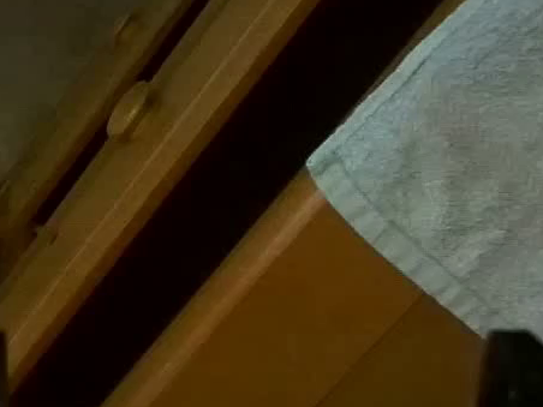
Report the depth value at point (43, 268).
about 0.618 m
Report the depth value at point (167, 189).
about 0.559 m
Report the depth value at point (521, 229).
about 0.490 m
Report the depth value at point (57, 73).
about 1.278 m
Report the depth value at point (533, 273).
about 0.504 m
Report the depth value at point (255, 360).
about 0.486 m
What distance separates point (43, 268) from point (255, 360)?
about 0.206 m
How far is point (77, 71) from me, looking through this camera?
about 1.282 m
